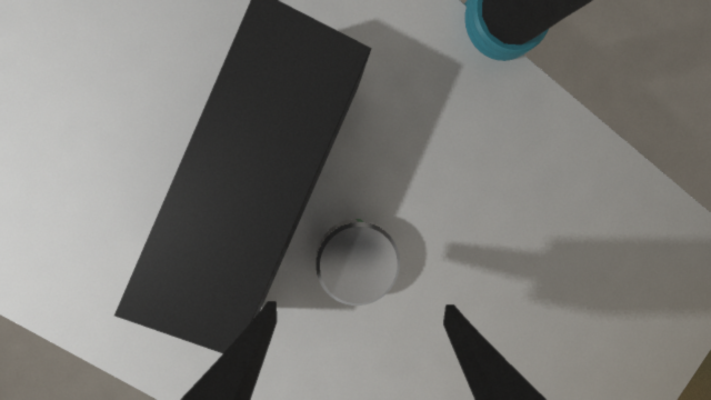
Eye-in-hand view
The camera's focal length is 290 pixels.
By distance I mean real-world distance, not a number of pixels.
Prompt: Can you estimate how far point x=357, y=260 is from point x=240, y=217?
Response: 0.121 m

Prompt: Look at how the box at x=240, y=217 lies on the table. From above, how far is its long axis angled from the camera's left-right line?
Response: 66°

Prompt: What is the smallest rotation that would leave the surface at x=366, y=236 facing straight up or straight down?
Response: 0°

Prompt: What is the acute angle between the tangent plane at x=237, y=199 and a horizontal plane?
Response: 0°

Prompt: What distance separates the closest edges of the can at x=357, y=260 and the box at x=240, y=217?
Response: 0.029 m

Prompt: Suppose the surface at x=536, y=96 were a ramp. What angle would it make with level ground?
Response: 0°

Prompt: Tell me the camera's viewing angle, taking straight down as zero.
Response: 7°

